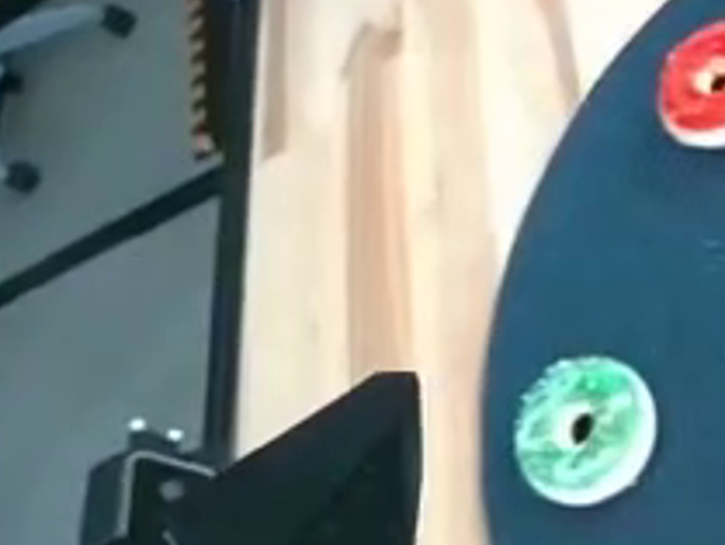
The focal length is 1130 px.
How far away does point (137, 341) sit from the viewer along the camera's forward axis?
6.761ft

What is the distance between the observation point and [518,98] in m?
0.48

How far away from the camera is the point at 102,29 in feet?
8.64

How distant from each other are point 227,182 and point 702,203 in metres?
0.28

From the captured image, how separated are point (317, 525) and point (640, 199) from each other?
351 millimetres

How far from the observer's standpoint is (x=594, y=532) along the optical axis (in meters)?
0.37

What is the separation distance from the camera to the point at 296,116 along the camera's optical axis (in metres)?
0.58

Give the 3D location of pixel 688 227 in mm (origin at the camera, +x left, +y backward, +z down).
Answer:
(-116, -390, -16)

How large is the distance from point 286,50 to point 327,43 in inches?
1.19

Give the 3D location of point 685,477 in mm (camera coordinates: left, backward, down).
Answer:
(-104, -354, 66)

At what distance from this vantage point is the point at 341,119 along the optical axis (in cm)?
55.3

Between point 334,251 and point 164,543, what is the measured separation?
1.453ft

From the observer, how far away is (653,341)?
381 mm

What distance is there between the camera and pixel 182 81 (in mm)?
2327

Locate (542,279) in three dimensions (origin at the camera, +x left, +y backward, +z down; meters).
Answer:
(-0.069, -0.426, 0.003)

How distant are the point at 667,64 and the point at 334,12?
23.3 centimetres

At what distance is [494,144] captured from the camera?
477mm

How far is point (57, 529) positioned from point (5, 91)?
123.5cm
